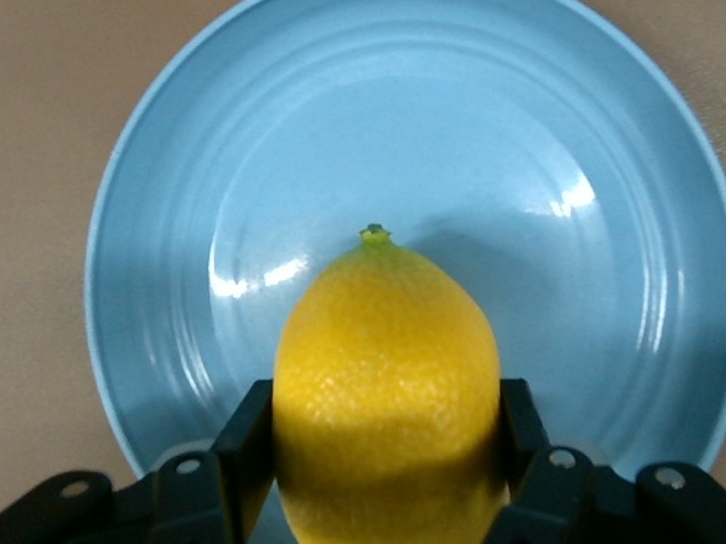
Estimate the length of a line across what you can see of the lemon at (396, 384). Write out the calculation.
True span ≈ 5.4 cm
Endpoints: (275, 384), (499, 384)
Span in the image = 499 − 275 = 224 px
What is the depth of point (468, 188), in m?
0.182
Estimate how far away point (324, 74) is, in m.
0.188
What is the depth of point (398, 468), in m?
0.119
